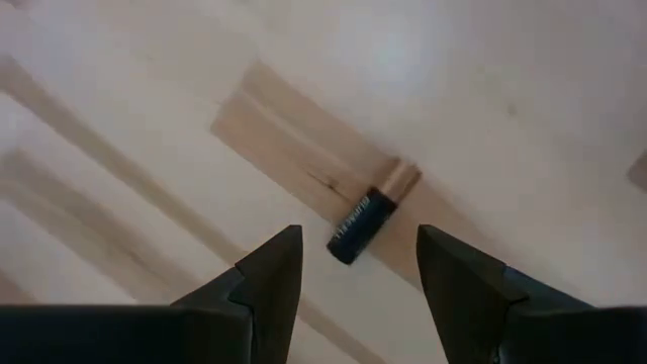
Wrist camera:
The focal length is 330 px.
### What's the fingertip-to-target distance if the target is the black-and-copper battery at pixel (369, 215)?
~1.0 in

